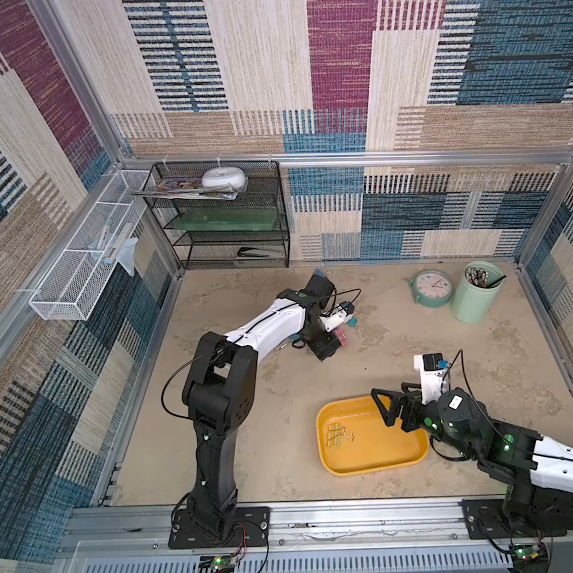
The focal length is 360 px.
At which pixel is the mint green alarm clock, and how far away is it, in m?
(429, 288), 1.125 m
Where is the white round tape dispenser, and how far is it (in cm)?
(219, 178), 91.0 cm
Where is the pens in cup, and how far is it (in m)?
(480, 278), 0.951 m
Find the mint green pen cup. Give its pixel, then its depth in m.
(472, 304), 1.033 m
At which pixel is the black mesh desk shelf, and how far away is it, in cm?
(230, 215), 109.3 cm
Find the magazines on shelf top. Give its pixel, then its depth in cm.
(187, 187), 93.3 cm
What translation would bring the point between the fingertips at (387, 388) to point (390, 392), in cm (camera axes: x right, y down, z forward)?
-0.6, -1.5, -8.8
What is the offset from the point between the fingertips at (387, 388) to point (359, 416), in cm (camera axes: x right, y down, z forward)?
-5.0, 10.2, 13.5
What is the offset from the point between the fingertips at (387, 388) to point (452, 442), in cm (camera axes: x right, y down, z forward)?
9.1, 5.4, -14.4
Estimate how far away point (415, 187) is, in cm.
106.0
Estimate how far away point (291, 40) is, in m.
0.753
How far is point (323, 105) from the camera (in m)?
0.864
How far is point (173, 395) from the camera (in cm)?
94.9
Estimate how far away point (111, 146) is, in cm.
90.2
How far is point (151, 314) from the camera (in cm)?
111.6
